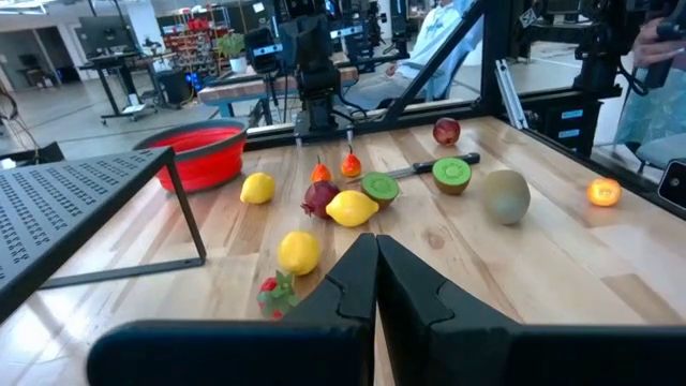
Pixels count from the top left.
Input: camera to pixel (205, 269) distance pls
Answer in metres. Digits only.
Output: 0.39
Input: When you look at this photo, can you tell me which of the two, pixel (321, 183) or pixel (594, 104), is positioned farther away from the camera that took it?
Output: pixel (594, 104)
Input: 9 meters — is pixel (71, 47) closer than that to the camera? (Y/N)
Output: Y
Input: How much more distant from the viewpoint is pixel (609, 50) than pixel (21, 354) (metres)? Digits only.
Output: 0.33
